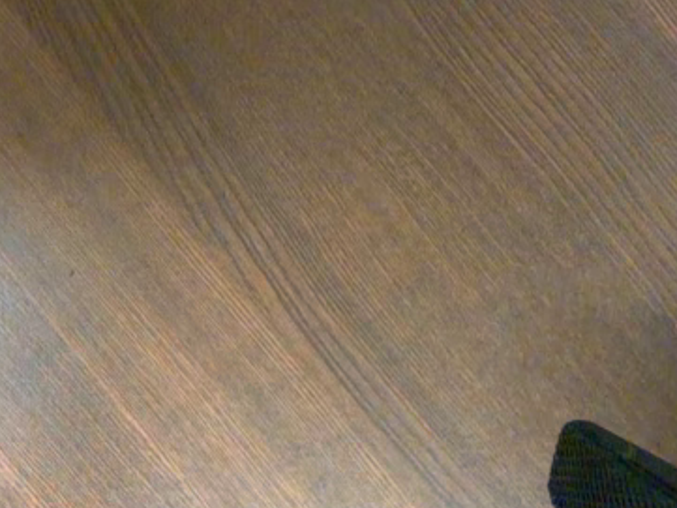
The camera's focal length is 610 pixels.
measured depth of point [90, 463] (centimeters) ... 34
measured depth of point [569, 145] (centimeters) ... 36
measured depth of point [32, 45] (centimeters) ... 33
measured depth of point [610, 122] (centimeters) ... 36
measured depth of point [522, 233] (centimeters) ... 36
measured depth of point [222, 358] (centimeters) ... 34
